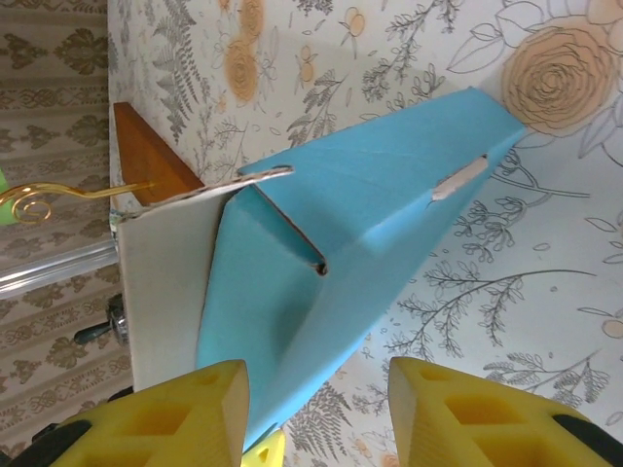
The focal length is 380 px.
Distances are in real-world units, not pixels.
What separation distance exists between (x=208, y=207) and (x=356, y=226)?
3.4 centimetres

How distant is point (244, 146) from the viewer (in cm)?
32.0

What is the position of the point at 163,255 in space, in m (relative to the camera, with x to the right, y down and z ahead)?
(-0.035, 0.005, 0.088)

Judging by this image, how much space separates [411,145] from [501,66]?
0.07 m

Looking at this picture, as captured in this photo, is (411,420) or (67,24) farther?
(67,24)

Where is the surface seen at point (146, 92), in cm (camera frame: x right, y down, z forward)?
(-19.8, -16.6, 44.5)

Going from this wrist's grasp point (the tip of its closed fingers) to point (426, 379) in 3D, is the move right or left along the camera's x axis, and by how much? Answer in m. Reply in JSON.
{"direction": "right", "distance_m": 0.022}

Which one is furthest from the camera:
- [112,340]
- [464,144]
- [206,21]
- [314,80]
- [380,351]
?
[112,340]

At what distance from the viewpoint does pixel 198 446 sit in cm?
5.8

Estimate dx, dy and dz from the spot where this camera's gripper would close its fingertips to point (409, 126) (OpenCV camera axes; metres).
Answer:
(0.031, -0.072, 0.035)

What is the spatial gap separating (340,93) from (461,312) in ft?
0.47

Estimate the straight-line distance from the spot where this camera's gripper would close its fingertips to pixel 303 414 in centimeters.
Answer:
33.3

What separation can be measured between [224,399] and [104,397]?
2.693 feet

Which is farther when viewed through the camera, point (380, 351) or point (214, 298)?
point (380, 351)

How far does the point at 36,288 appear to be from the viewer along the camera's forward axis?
78.8 centimetres

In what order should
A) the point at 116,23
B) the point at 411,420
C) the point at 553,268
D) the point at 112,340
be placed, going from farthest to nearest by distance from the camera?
the point at 112,340 > the point at 116,23 > the point at 553,268 > the point at 411,420

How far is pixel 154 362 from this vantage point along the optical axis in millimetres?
113

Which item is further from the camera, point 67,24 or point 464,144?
point 67,24

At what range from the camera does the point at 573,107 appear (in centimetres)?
14.1

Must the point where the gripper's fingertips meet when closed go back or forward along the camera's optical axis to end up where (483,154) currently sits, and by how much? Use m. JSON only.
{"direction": "forward", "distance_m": 0.036}

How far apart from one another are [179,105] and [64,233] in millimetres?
545

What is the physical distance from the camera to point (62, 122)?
1.853 feet

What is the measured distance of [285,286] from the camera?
88 mm

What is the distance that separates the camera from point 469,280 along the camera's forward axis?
0.20 m

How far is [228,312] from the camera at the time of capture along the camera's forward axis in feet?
0.35

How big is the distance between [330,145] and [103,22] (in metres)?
0.53

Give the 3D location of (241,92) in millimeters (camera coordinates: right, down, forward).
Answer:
(-57, -111, 300)
